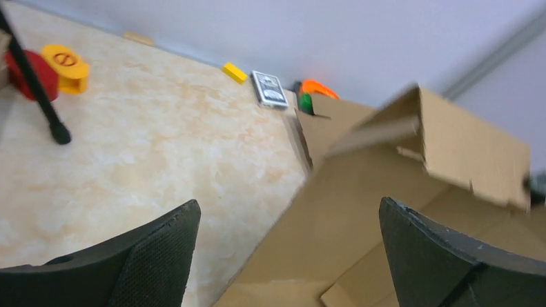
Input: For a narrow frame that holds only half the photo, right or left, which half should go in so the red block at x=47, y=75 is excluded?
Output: Right
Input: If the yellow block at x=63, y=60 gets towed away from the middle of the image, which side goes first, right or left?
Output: Left
